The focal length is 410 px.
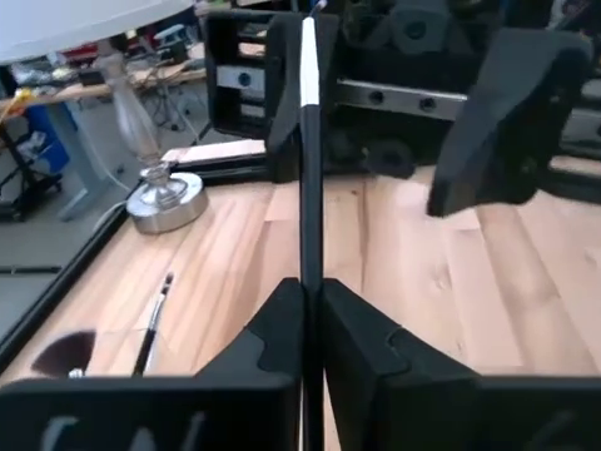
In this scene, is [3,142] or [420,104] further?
[3,142]

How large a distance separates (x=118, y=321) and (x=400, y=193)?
40.6 centimetres

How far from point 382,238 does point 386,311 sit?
4.71 inches

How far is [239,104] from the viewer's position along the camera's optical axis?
18.3 centimetres

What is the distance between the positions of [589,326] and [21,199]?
351.6 cm

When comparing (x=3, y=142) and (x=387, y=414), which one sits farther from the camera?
(x=3, y=142)

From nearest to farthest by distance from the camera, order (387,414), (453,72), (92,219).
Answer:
(387,414) < (453,72) < (92,219)

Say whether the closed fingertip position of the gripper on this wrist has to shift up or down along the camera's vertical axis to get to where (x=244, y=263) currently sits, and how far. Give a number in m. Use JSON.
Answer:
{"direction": "down", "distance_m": 0.028}

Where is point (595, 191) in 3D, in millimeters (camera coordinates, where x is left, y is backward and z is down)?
(-110, -157, -13)

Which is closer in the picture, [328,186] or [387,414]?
[387,414]

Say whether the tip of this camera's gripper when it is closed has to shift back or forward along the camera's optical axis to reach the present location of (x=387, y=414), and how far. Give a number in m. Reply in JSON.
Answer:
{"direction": "back", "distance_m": 0.053}

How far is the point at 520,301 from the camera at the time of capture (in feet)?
1.288

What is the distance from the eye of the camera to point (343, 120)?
0.176 metres

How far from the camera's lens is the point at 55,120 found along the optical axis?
111.58 inches

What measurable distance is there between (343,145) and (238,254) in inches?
14.52

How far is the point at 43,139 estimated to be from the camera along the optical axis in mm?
3191

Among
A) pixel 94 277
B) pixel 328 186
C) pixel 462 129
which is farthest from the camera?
pixel 328 186

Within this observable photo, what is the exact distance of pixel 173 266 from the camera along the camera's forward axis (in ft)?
1.757

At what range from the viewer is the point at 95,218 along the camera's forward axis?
9.084 feet

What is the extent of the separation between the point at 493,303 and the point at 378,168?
276mm

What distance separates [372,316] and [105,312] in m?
0.481

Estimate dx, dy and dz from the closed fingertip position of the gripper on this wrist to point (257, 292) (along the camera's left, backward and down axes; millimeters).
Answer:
(54, -356, 57)

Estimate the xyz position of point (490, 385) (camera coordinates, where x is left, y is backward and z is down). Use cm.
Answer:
(-1.7, -3.6, 1.4)

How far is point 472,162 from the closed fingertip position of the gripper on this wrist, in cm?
5.6

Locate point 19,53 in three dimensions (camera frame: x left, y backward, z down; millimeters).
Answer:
(299, -410, -183)

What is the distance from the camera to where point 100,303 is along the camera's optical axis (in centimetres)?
49.6

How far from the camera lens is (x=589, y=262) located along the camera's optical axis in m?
0.418
